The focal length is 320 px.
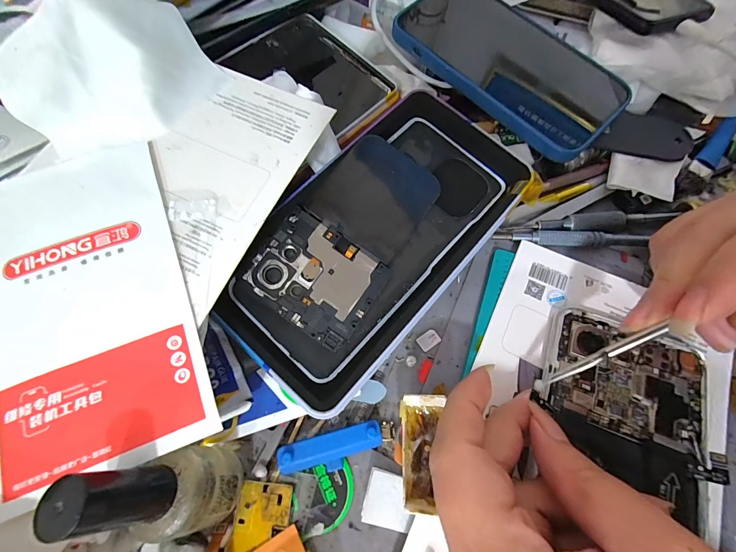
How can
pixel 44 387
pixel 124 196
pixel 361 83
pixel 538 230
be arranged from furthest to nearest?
pixel 361 83
pixel 538 230
pixel 124 196
pixel 44 387

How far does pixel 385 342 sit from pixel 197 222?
105 millimetres

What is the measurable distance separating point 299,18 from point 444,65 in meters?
0.12

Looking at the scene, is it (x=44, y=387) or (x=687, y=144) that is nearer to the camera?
(x=44, y=387)

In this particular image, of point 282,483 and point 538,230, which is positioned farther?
point 538,230

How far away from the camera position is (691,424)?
0.15 m

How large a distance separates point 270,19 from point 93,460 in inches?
10.51

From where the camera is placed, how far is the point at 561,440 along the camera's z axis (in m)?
0.13

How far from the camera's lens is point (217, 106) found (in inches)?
6.68

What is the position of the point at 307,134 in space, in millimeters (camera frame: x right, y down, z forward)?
(-31, -72, 164)

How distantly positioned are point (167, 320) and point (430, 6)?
0.30m

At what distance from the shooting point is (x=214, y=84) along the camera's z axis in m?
0.17

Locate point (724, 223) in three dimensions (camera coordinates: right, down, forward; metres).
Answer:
(0.152, -0.023, 0.137)

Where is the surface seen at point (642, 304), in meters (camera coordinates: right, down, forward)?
(0.124, 0.013, 0.145)

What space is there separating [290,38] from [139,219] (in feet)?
0.61

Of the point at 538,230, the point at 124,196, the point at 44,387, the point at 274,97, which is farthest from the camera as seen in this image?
the point at 538,230

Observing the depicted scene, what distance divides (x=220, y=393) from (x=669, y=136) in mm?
331

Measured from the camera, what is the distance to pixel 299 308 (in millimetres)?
168

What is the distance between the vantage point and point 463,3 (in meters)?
0.25

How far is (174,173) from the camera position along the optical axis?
0.513ft

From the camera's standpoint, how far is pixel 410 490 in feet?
0.47

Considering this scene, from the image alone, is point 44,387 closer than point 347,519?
Yes

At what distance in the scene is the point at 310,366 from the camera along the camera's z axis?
0.536 ft
